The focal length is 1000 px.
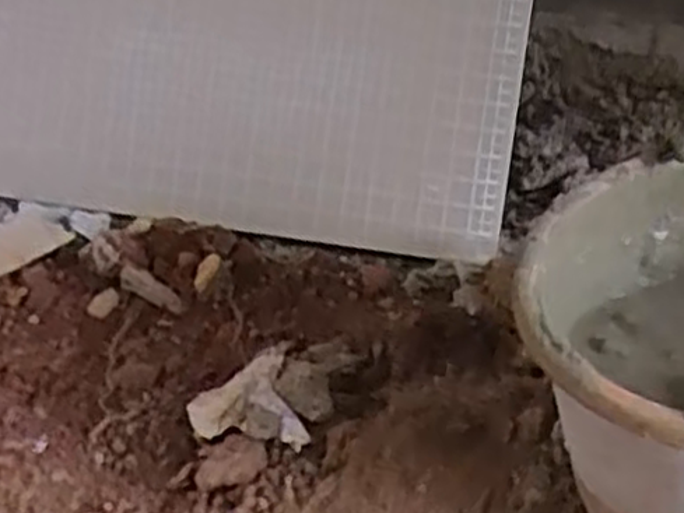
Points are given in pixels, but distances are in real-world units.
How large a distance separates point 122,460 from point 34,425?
0.083 m

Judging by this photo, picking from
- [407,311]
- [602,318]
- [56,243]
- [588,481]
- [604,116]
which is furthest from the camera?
[604,116]

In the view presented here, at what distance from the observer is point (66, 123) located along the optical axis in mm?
1073

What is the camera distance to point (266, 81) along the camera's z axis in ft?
3.338

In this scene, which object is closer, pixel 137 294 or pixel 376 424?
pixel 376 424

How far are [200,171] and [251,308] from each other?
19.0 cm

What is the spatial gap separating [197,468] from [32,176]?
472 millimetres

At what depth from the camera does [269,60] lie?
1.033 metres

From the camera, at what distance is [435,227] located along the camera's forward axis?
3.216 ft

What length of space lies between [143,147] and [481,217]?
0.352 metres

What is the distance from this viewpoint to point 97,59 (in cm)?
106.4

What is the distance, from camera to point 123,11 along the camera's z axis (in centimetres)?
104.8

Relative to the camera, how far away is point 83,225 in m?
1.018

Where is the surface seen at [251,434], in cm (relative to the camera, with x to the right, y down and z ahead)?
(-6.3, 12.6, 72.2)

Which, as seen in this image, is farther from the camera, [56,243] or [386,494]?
[56,243]

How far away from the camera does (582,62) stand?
110.2 cm

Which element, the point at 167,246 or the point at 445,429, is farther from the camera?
the point at 167,246

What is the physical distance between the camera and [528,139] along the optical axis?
111.4cm

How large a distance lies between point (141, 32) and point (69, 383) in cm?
39.5

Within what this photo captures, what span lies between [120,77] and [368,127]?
10.47 inches

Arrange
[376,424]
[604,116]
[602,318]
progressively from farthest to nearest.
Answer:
[604,116], [376,424], [602,318]

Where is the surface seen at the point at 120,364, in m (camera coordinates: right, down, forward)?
(-0.177, 0.089, 0.847)

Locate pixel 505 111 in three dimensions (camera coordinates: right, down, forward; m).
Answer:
(0.155, -0.138, 0.941)
